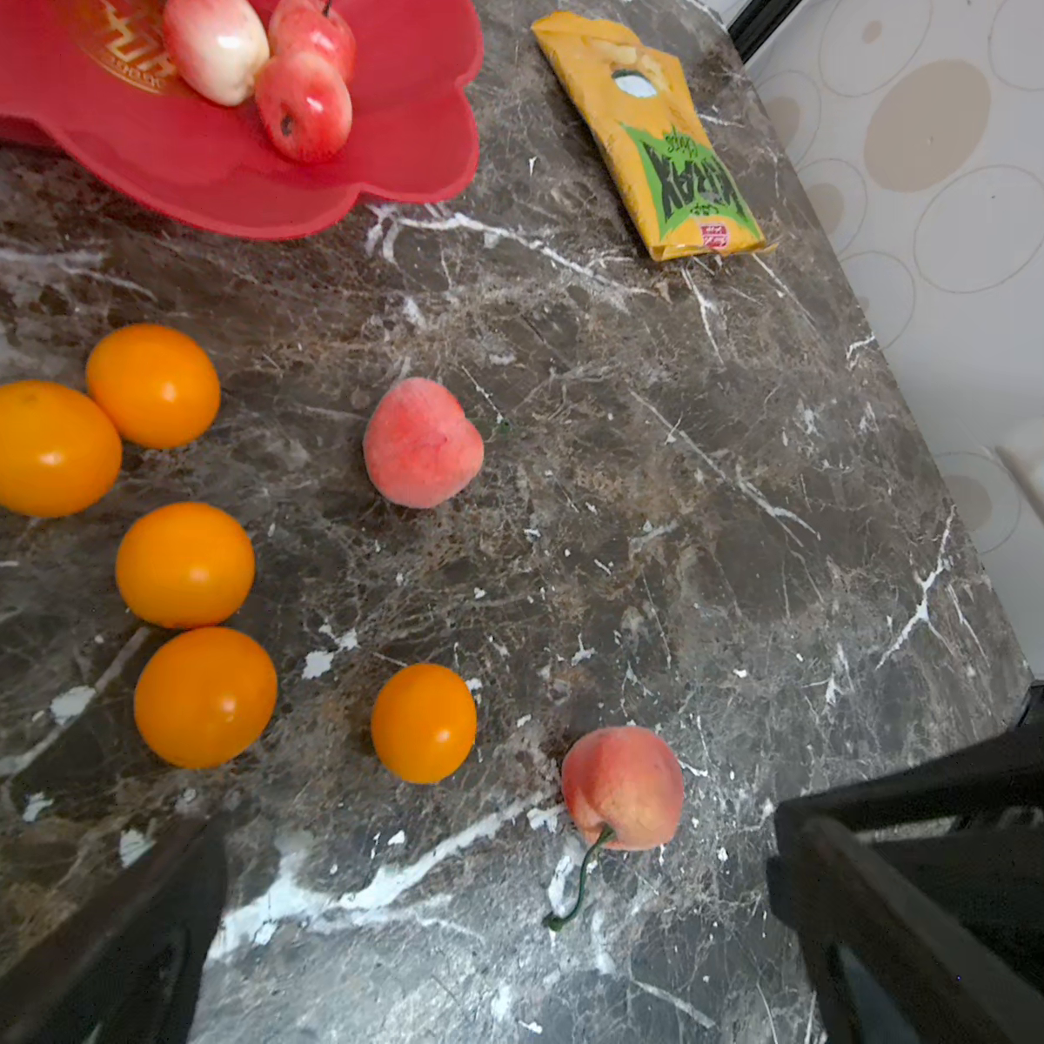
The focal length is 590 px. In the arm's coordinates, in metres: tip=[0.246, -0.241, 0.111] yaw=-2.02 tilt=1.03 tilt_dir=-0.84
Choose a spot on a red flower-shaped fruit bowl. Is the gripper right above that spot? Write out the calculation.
Red flower-shaped fruit bowl: at (57, 74)
Spot straight below the gripper: (315, 838)
Error right in the picture ~ -0.122 m
Error up in the picture ~ 0.222 m
Picture right, in the arm's axes = (cos(yaw), sin(yaw)) = (cos(-2.02), sin(-2.02)) = (-0.434, -0.901)
Picture up, in the arm's axes = (-sin(yaw), cos(yaw)) = (0.901, -0.434)
Move = error right * picture right + error up * picture up = -0.122 * (-0.434, -0.901) + 0.222 * (0.901, -0.434) = (0.253, 0.014) m
Target = tip + move = (0.246, -0.241) + (0.253, 0.014) = (0.499, -0.227) m
Distance to move = sqrt(0.253**2 + 0.014**2) = 0.253 m
Lined up (within 0.02 m)? 0.253 >= 0.02, so no
